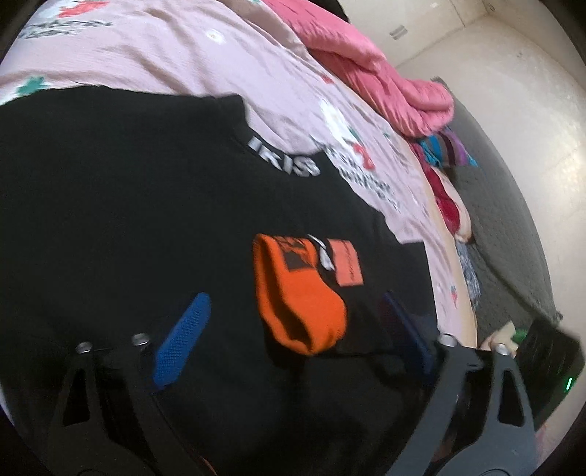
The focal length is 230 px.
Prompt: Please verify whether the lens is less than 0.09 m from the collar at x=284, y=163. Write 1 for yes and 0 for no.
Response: 0

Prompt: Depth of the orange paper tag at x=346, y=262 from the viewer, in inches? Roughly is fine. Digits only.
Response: 8

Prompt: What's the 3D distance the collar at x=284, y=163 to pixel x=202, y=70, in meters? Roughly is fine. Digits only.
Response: 0.14

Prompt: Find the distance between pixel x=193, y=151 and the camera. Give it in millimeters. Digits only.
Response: 138

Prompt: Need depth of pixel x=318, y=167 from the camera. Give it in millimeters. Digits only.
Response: 253

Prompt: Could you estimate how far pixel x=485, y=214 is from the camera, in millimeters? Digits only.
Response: 1044

